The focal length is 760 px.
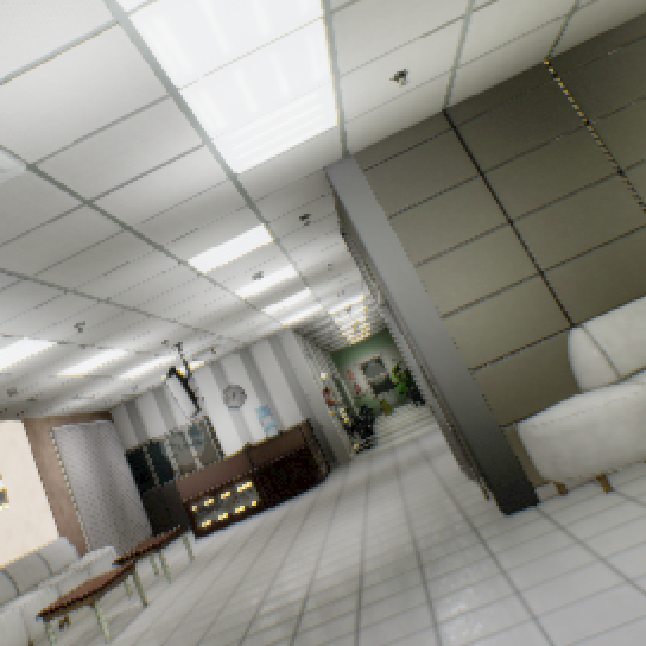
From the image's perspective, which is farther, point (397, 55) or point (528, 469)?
point (528, 469)

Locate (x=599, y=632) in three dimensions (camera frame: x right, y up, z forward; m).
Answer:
(1.15, -1.30, 4.01)

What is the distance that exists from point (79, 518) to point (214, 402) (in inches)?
196

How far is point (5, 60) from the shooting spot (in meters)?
3.15

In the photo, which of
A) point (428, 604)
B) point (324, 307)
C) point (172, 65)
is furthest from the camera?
point (324, 307)

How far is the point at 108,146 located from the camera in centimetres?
455

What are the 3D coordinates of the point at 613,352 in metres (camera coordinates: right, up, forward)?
(2.21, -0.15, 6.78)

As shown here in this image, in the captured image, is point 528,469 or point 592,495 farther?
point 528,469

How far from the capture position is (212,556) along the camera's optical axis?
12277mm

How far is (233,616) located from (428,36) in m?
5.34

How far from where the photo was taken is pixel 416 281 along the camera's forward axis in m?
7.12

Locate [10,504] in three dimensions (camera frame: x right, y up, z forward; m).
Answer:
(-5.27, -2.99, 12.70)

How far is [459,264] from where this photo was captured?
7.13m

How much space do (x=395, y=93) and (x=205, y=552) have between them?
939 cm

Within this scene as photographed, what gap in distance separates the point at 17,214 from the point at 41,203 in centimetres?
19

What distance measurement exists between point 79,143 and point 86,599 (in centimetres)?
636

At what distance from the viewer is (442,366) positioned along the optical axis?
7.06 meters

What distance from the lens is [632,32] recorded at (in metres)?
7.18

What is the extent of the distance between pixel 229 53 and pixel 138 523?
15413mm

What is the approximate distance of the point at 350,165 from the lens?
23.7 ft

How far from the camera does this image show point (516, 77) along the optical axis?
721cm

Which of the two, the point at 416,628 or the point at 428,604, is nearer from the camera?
the point at 416,628

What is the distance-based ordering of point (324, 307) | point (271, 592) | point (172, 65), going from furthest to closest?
point (324, 307)
point (271, 592)
point (172, 65)
